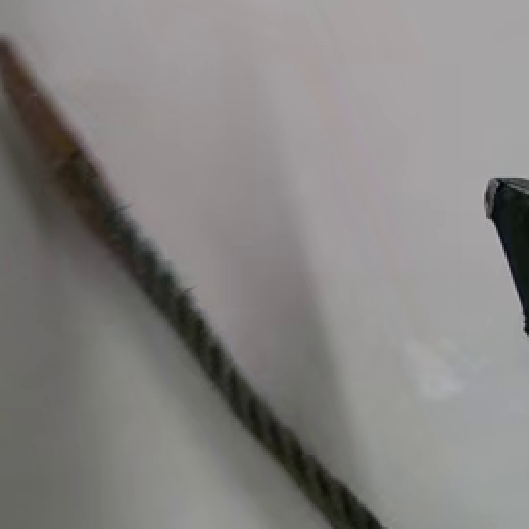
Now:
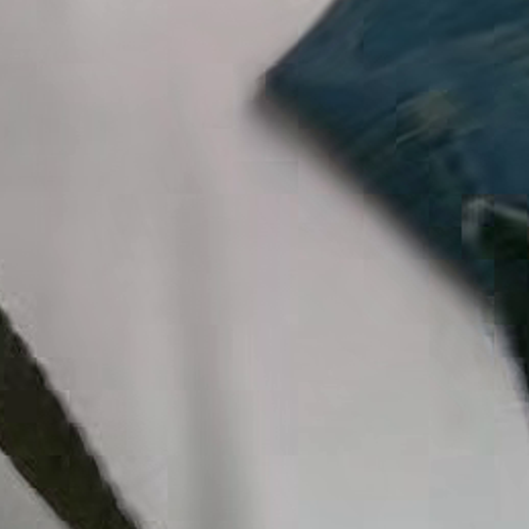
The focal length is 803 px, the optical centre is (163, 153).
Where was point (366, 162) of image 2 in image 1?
out of view
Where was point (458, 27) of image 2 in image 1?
out of view
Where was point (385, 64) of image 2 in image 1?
out of view
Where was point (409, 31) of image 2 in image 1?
out of view
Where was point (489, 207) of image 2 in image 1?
on the gripper
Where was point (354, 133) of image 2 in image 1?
out of view
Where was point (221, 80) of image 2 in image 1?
out of view
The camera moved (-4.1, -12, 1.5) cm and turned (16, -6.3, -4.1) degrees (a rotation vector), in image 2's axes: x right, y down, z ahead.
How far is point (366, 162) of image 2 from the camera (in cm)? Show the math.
Match in image 1: out of view, so can't triangulate
Depth: about 24.7 cm
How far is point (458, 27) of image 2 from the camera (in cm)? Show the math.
Match in image 1: out of view, so can't triangulate
Depth: about 27.3 cm
